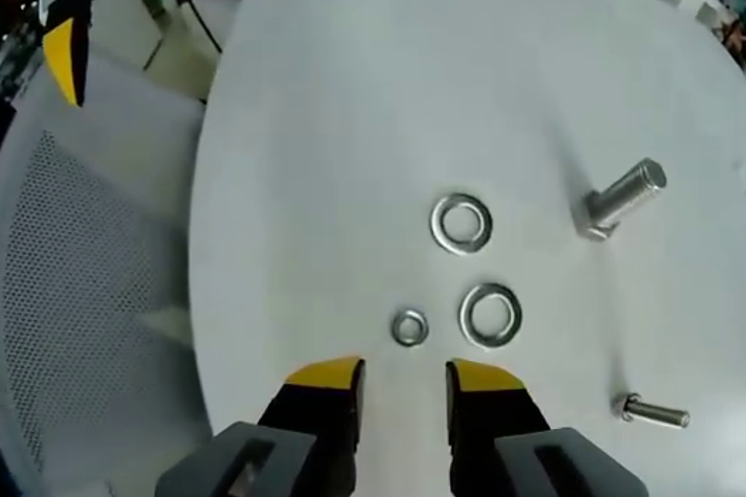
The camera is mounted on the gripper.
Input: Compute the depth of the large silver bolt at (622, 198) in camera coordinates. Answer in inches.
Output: 4.8 inches
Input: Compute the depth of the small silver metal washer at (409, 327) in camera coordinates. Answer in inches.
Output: 5.9 inches
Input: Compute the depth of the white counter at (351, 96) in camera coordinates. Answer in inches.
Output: 7.8 inches
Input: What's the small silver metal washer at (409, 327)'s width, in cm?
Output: 1.9 centimetres
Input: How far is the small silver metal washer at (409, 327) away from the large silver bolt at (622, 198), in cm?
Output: 13.2 centimetres
